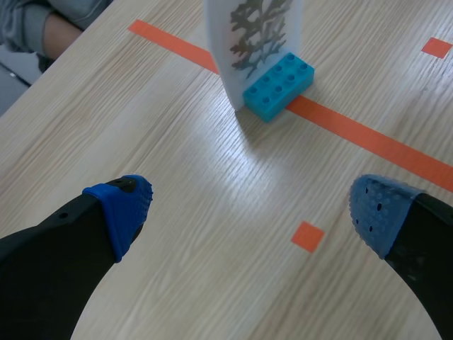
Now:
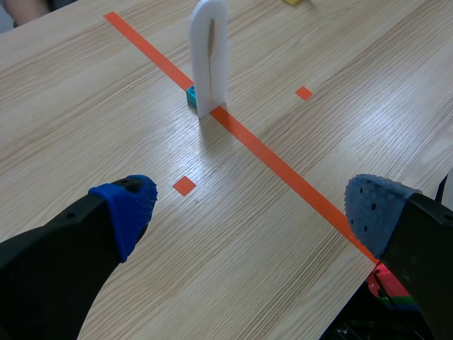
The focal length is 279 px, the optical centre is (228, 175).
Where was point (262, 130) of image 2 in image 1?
[392, 123]
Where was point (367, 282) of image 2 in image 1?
out of view
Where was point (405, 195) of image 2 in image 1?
on the gripper
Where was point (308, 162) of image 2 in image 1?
out of view
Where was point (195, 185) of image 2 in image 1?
[321, 233]
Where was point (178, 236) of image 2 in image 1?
[321, 316]
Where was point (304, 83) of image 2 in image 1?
[433, 32]
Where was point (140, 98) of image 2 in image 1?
[205, 123]
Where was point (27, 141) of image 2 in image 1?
hidden
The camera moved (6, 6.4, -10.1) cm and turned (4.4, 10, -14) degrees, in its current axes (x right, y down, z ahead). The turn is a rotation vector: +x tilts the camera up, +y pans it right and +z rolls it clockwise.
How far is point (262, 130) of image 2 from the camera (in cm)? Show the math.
In image 1: (392, 123)
Lens distortion: small
With the camera's turn undone = (392, 123) rotated by (-4.4, -10, 14) degrees = (336, 180)
Parallax in x = 336 − 262 = 74 px
Pixels from centre = 336 − 228 = 108 px
Depth = (focal length × move right − pixels from centre × move ahead) ÷ parallax = (279 × 6 − 108 × (-10.1)) ÷ 74 = (1674 − (-1090.8)) ÷ 74 = 2764.8 ÷ 74 = 37.4 cm
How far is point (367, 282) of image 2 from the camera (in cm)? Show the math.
In image 1: out of view, so can't triangulate
Depth ≈ 30.2 cm
